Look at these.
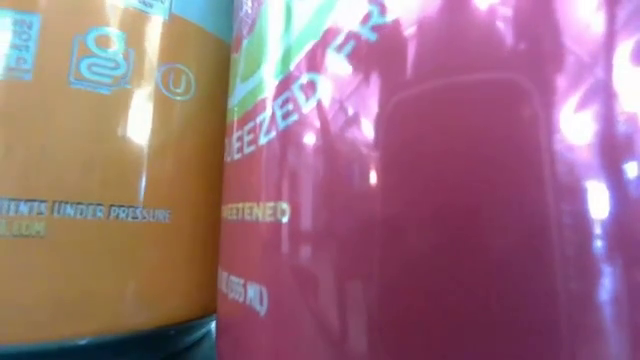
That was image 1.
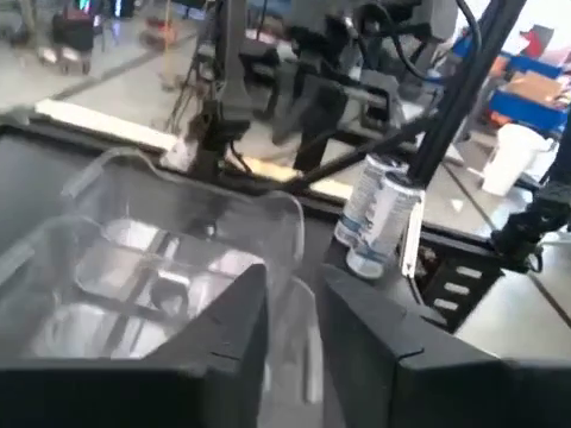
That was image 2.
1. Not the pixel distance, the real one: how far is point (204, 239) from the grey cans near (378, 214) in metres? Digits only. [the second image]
0.247
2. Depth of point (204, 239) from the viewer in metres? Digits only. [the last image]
0.543
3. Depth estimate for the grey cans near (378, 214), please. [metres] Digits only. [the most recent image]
0.543
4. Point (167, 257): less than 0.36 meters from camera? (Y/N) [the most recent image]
N.
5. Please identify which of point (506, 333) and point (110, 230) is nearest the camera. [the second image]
point (110, 230)
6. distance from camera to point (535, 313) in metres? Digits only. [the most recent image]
2.313
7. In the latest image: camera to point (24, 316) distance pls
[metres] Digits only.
0.342
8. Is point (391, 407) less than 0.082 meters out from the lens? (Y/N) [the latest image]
Y.
